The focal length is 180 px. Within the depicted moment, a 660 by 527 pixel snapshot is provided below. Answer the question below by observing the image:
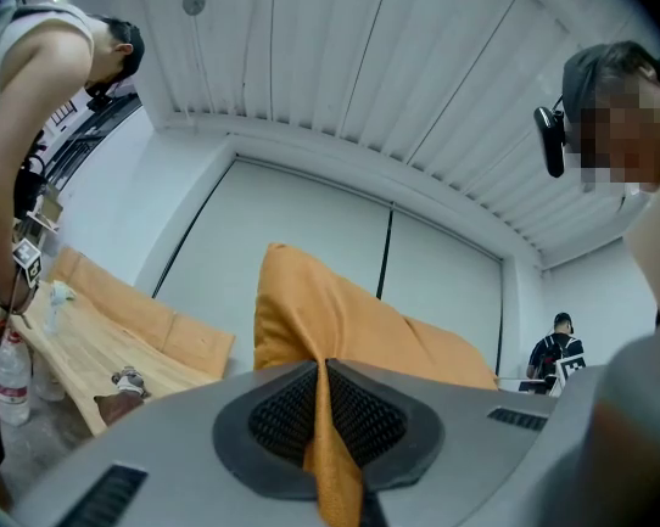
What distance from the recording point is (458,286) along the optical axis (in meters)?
1.69

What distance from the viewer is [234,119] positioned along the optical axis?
1536 mm

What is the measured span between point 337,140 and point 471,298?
2.15 m

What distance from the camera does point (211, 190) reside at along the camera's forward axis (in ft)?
5.01

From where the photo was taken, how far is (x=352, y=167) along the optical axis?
1.60 meters

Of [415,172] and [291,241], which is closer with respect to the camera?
[291,241]

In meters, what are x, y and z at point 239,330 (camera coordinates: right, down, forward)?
(-0.649, 0.477, 1.184)

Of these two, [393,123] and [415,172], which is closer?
[393,123]

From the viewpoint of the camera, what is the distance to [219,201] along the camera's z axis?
1.50m

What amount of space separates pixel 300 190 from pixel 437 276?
62.37 inches

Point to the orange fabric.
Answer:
(328, 444)

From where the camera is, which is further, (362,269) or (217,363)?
(362,269)

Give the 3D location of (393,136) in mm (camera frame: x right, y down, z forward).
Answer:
(596, -1186, 1493)

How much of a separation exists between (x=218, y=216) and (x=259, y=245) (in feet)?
1.63

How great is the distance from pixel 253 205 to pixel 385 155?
4.525ft

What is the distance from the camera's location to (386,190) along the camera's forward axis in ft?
5.68

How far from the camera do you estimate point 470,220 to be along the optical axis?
5.554 ft

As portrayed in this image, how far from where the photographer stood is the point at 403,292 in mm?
1534
